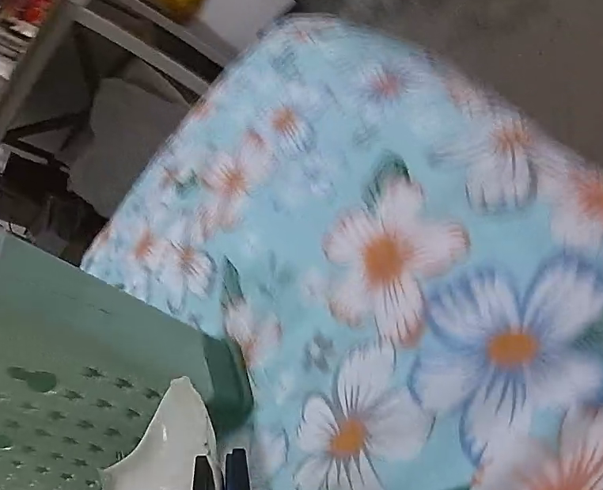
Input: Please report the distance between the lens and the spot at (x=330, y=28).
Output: 34.8 cm
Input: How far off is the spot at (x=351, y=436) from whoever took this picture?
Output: 17.3 cm
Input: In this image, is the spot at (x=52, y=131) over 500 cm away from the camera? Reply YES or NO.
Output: NO
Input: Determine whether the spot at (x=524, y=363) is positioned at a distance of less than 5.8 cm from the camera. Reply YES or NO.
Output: NO
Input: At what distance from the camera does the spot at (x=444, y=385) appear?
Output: 15.6 cm
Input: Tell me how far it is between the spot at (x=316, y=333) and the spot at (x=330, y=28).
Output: 24.7 cm
